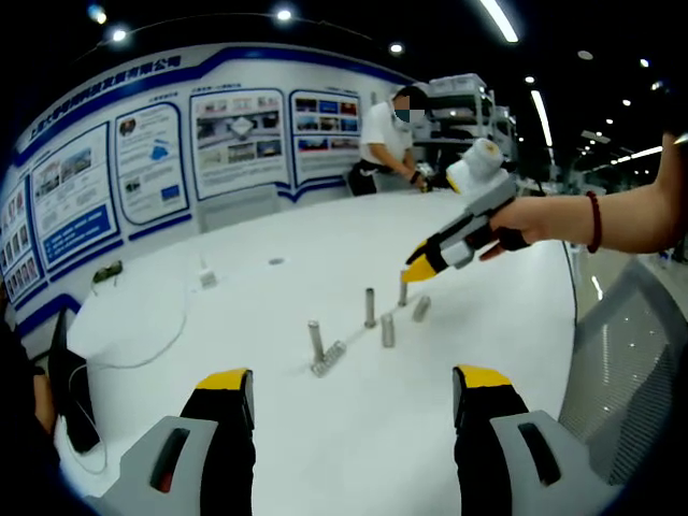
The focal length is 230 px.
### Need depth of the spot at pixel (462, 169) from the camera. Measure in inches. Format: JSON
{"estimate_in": 8}

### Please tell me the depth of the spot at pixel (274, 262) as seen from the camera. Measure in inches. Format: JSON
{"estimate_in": 21}

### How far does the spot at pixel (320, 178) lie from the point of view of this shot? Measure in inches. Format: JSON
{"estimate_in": 97}

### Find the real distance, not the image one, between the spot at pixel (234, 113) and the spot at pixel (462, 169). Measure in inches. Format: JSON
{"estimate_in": 88}

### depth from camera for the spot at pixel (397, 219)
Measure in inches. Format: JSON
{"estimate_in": 32}

